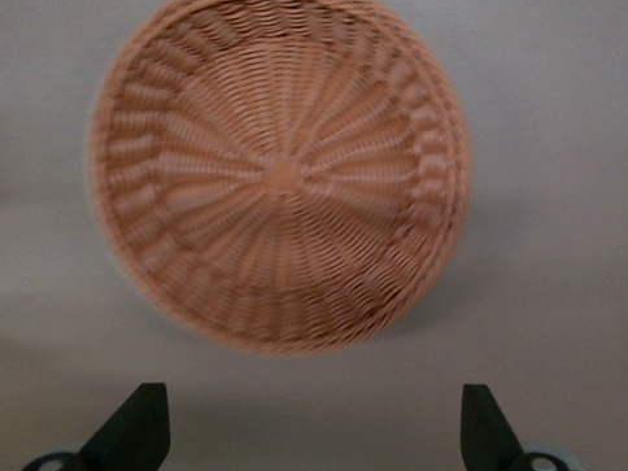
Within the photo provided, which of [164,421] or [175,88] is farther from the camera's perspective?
[175,88]

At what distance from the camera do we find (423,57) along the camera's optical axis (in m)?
0.353

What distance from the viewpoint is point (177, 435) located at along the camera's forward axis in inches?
20.27

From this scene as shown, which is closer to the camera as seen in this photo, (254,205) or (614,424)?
(254,205)

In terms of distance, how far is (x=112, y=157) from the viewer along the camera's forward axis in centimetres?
40.6

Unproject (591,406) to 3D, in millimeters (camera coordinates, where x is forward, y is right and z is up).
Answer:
(470, 271, -168)

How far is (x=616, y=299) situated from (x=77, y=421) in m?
0.535

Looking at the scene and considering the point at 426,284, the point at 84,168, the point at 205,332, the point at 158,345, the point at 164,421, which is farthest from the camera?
the point at 158,345

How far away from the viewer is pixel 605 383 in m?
0.463

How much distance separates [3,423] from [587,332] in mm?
577

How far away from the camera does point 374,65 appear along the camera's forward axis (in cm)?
39.5

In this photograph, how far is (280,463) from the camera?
513 mm

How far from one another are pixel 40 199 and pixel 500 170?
1.333ft

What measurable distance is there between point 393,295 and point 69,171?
30.2 cm

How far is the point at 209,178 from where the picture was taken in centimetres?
43.6

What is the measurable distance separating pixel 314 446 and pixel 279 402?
60mm

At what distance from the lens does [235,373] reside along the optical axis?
49.2cm

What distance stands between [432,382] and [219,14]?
36.9cm

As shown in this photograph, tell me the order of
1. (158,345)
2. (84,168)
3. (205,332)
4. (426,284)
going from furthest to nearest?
1. (158,345)
2. (84,168)
3. (205,332)
4. (426,284)

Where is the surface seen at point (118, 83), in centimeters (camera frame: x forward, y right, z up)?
(38.3, -14.3, 11.2)

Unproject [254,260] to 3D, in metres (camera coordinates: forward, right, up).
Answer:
(0.452, -0.051, -0.022)

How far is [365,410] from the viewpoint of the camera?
19.33 inches

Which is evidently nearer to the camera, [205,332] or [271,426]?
[205,332]
